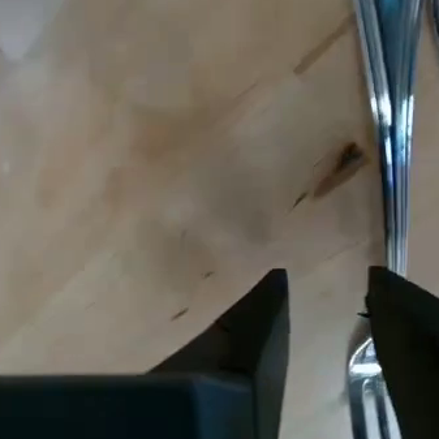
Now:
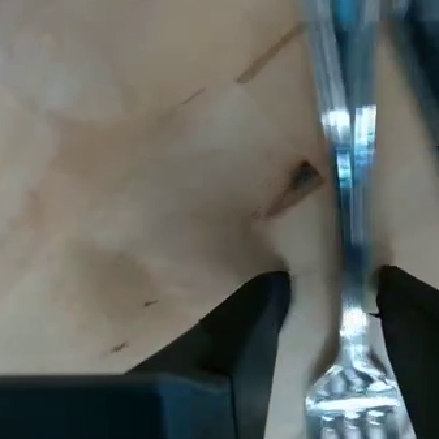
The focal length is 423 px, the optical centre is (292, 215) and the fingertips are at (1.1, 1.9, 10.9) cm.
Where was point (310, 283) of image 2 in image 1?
[354, 254]
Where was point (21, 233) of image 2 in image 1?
[102, 211]
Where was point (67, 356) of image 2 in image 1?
[135, 323]
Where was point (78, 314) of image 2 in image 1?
[147, 284]
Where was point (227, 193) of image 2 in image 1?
[281, 174]
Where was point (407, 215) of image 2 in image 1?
out of view
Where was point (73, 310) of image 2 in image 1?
[143, 280]
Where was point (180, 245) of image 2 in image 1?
[236, 222]
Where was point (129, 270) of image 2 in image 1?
[191, 245]
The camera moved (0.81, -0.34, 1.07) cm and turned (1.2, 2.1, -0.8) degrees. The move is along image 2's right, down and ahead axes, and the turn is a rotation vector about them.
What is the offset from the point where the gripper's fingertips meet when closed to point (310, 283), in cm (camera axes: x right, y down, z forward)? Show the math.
Same point in image 1: (354, 254)
Lens distortion: small
Corrected for the turn = (354, 254) rotated by (-1.2, -2.1, 0.8) degrees = (338, 264)
Parallax in x = 338 - 310 = 28 px
Pixels from centre = 338 - 292 = 46 px
Depth = (focal length * move right - pixels from centre * move ahead) / parallax = (423 * 0.81 - 46 * 1.07) / 28 = (342.63 - 49.22) / 28 = 293.41 / 28 = 10.5 cm
Right of the camera = (x - centre x) * depth / focal length = (310 - 292) * 10.5 / 423 = 0.4 cm
Down from the camera = (y - centre y) * depth / focal length = (283 - 215) * 10.5 / 423 = 1.7 cm
Offset = (right, down, depth) - fingertips = (0.4, 1.7, 10.5) - (1.1, 1.9, 10.9) = (-0.7, -0.2, -0.4) cm
If I closed now, would that point be between the fingertips? yes
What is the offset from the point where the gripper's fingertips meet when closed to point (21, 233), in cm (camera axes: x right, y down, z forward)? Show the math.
Same point in image 1: (102, 211)
Lens distortion: small
Corrected for the turn = (102, 211) rotated by (-1.2, -2.1, 0.8) degrees = (83, 217)
Parallax in x = 83 - 21 = 62 px
Pixels from centre = 83 - 292 = -209 px
Depth = (focal length * move right - pixels from centre * move ahead) / parallax = (423 * 0.81 - (-209) * 1.07) / 62 = (342.63 - (-223.63)) / 62 = 566.26 / 62 = 9.1 cm
Right of the camera = (x - centre x) * depth / focal length = (21 - 292) * 9.1 / 423 = -5.8 cm
Down from the camera = (y - centre y) * depth / focal length = (233 - 215) * 9.1 / 423 = 0.4 cm
Offset = (right, down, depth) - fingertips = (-5.8, 0.4, 9.1) - (1.1, 1.9, 10.9) = (-6.9, -1.5, -1.8) cm
If I closed now, would that point be between the fingertips? no
